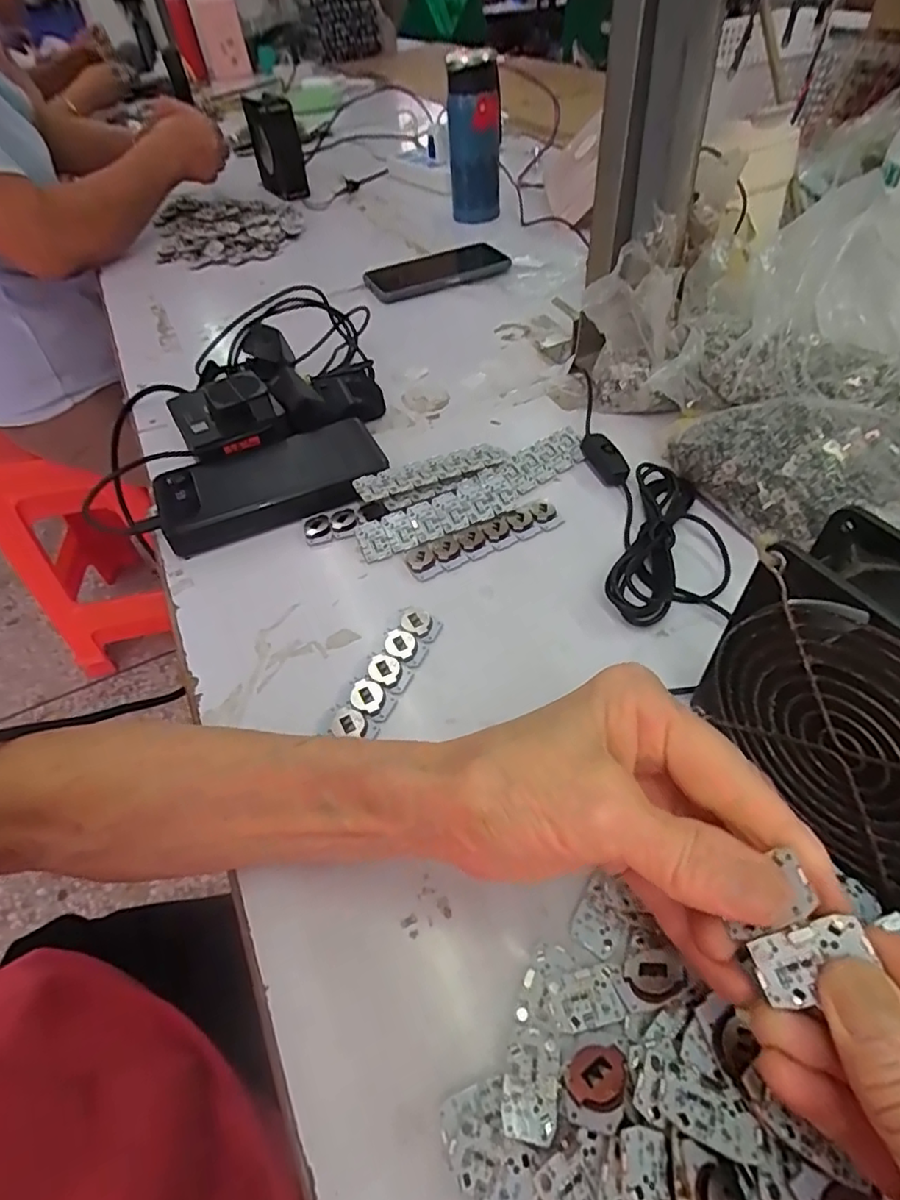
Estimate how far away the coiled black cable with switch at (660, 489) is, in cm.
39.0
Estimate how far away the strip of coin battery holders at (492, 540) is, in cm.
37.6
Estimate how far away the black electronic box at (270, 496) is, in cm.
41.2
